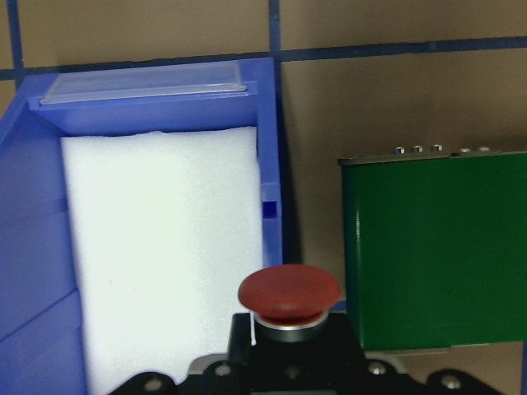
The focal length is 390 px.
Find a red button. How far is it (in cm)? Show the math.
Position in the image: (286, 294)
Opposite edges: (238, 295), (339, 295)
Span in the image = 339 - 238 = 101 px
Physical span ≈ 3.9 cm
Distance = focal length · physical span / span in the image = 390 · 3.9 / 101 = 15.1 cm
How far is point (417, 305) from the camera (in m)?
0.314
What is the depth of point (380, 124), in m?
0.361
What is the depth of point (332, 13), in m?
0.346
